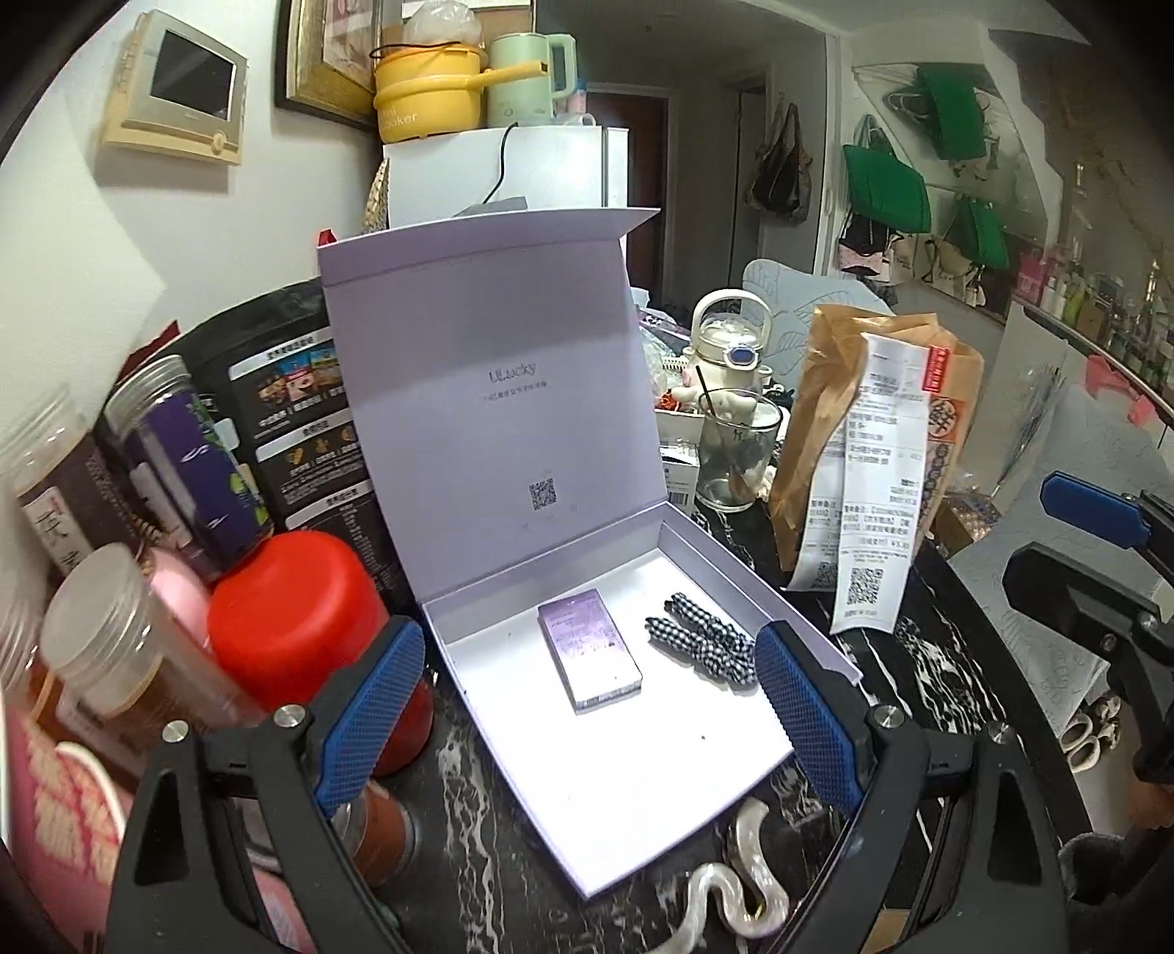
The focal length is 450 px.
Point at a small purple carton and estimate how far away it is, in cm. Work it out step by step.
Location: (591, 650)
Opposite edges: (555, 663), (621, 635)
Span in the image = sqrt((621 - 555)**2 + (663 - 635)**2) = 72 px
Real span ~ 5.3 cm
Depth = focal length * real span / span in the image = 450 * 5.3 / 72 = 33.1 cm
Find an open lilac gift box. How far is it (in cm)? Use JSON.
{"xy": [661, 778], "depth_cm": 25.0}
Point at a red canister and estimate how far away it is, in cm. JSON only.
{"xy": [294, 632], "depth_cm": 16.8}
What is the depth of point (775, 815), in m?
0.223
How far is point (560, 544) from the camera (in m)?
0.344
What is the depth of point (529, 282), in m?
0.288
